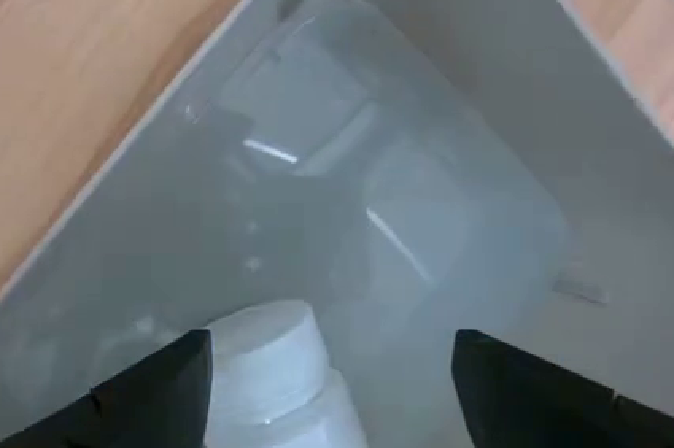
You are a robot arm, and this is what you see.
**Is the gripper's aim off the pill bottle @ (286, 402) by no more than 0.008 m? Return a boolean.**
False

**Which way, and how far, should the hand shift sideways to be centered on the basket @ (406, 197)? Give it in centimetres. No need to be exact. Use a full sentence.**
The lateral move that lines the hand up with the basket @ (406, 197) is 3 cm right.

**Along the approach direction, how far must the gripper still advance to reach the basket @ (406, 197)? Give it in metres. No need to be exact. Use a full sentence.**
Counting only the direction the gripper points, the basket @ (406, 197) is ahead of the jaw tips by 0.05 m.

